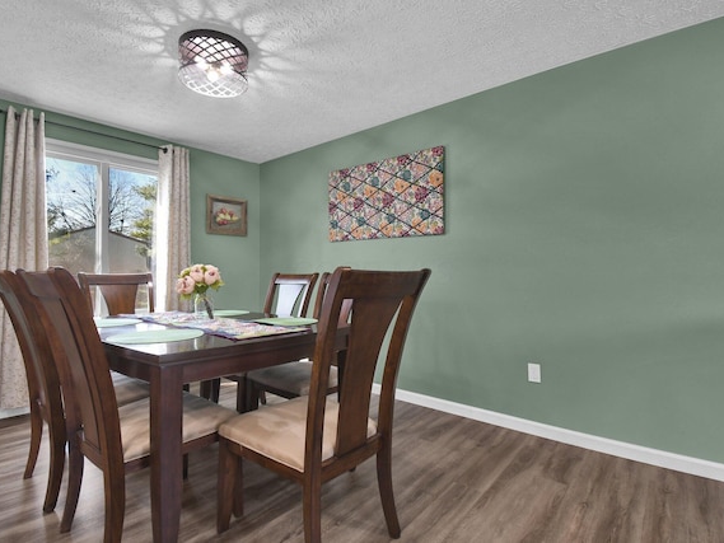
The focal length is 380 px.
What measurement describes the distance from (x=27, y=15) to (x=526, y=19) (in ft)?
8.28

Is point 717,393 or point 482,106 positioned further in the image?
point 482,106

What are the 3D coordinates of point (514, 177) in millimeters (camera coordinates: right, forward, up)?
(1034, 2552, 637)

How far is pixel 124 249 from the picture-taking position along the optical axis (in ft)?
11.6

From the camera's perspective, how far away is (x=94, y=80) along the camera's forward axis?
8.51ft

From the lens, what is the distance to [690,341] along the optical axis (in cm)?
193

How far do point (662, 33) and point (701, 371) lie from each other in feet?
5.94

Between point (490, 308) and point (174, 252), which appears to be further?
point (174, 252)

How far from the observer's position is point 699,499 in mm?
1685

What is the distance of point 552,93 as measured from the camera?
7.88 ft

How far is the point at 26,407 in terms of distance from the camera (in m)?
2.89

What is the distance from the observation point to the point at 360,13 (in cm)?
192

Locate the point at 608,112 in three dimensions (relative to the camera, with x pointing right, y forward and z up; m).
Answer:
(1.44, 2.19, 0.93)

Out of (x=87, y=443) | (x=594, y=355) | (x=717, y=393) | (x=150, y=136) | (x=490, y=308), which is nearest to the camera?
(x=87, y=443)

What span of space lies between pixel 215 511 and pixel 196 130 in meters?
3.07

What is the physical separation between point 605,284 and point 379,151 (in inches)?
79.6

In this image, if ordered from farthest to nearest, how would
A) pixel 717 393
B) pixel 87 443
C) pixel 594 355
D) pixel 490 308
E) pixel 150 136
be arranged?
1. pixel 150 136
2. pixel 490 308
3. pixel 594 355
4. pixel 717 393
5. pixel 87 443

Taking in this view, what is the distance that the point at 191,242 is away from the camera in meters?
3.92

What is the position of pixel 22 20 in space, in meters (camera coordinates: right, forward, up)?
(-1.74, 2.00, 1.28)

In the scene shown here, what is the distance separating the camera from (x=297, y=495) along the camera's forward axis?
5.74 feet

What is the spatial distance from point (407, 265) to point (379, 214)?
51cm

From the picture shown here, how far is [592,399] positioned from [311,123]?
2947 millimetres

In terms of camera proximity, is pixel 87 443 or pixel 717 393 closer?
pixel 87 443
